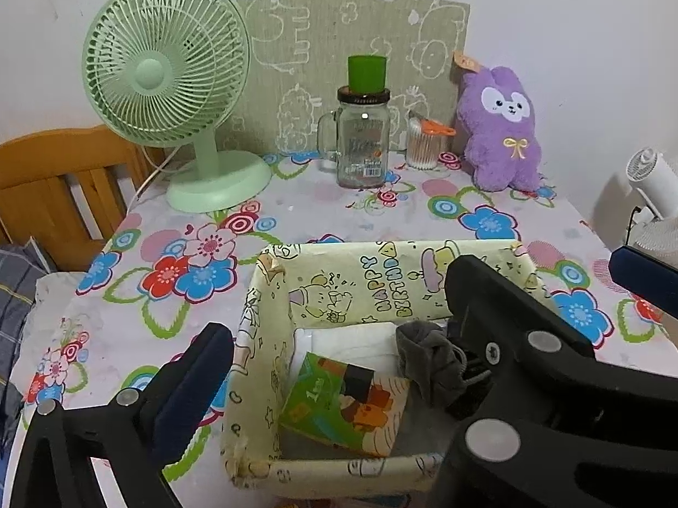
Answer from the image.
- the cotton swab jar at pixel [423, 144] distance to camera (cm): 52.6
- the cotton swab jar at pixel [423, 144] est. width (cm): 6.9
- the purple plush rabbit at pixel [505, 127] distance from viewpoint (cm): 47.7
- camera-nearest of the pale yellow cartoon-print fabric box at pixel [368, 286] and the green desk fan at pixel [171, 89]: pale yellow cartoon-print fabric box
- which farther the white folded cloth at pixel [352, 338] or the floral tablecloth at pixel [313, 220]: floral tablecloth
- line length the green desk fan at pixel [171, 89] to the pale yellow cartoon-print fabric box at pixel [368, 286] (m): 0.292
